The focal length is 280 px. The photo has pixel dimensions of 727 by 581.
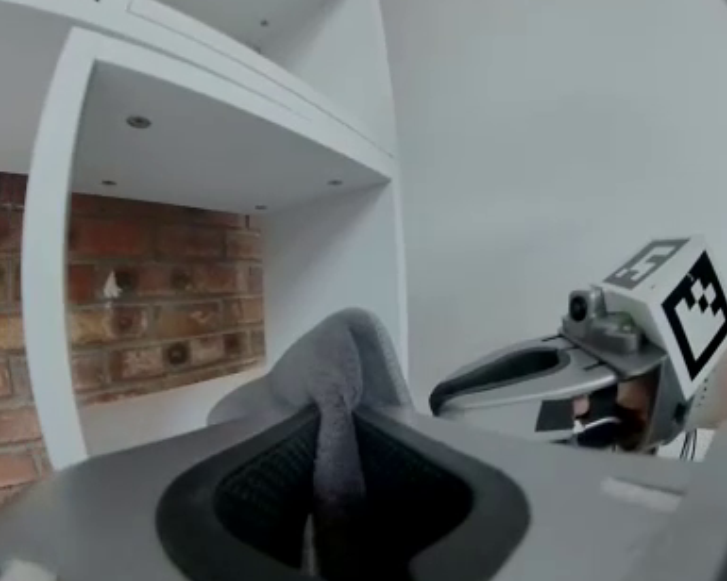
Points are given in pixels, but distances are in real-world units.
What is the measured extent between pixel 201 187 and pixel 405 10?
826 mm

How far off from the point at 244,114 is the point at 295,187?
0.475ft

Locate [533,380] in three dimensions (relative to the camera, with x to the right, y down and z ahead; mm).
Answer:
(94, 50, 145)

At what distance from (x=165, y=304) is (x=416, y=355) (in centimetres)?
53.2

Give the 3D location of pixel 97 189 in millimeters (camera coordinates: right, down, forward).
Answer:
(-269, -99, 208)

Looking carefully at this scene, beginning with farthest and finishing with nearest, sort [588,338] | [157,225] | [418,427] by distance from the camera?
[157,225] > [588,338] > [418,427]

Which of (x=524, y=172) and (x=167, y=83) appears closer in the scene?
(x=167, y=83)

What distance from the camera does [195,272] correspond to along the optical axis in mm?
407

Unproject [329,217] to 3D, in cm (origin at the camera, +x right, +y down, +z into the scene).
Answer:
(-4.0, -8.7, 33.0)

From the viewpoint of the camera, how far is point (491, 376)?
7.67 inches

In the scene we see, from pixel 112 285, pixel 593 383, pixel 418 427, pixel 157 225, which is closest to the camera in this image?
pixel 418 427

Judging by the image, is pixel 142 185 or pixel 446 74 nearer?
pixel 142 185

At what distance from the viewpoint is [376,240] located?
296 mm

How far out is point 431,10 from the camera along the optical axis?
562 mm

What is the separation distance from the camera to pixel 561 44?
429 mm

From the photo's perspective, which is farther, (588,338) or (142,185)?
(142,185)

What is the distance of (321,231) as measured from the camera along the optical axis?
1.111 feet

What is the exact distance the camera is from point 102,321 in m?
0.291

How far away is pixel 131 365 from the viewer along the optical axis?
1.058 ft

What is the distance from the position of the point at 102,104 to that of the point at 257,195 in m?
0.205

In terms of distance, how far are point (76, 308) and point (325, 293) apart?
0.326m

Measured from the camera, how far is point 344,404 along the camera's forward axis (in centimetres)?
10.2

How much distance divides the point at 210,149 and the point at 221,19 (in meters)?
0.378
